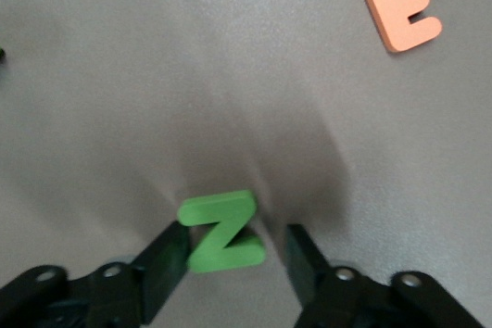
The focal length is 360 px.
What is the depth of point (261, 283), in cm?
15.4
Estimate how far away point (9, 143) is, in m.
0.15
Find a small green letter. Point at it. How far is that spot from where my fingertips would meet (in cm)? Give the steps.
Where the fingertips would meet: pixel (238, 249), depth: about 16.4 cm
Small green letter: pixel (230, 210), depth: about 14.1 cm
Forward = object depth - fingertip depth = 14.1 - 16.4 = -2.3 cm
Right of the fingertips: about -0.2 cm
Down from the fingertips: about -2.4 cm
Distance = sqrt(forward^2 + right^2 + down^2) = sqrt((-2.3)^2 + (-0.2)^2 + (-2.4)^2) = 3.3 cm
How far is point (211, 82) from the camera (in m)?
0.15
